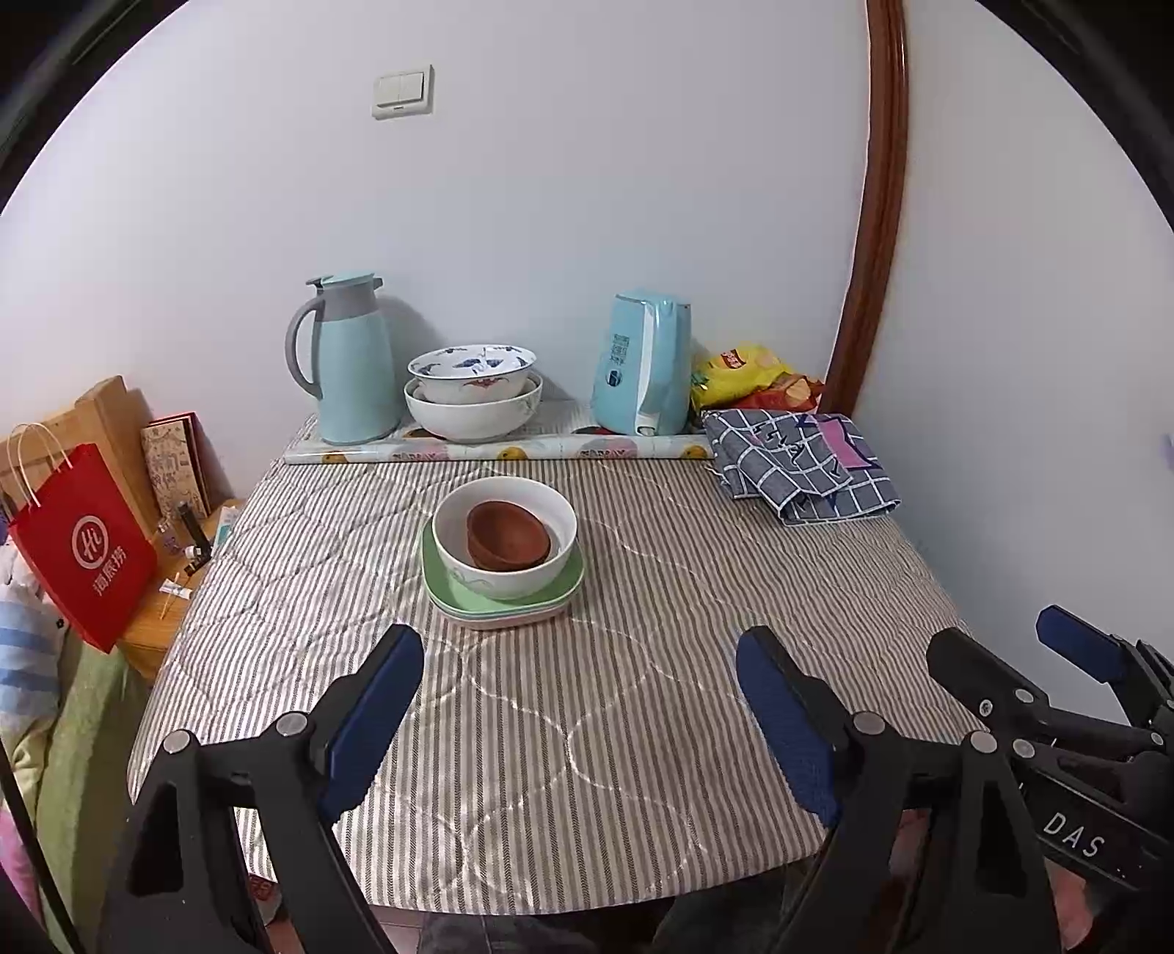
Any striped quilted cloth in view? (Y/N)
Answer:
Y
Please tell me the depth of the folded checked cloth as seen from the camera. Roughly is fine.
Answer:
22 in
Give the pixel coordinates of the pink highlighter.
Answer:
not in view
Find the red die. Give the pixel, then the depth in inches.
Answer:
not in this picture
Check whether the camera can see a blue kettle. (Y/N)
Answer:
Y
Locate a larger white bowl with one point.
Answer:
column 474, row 419
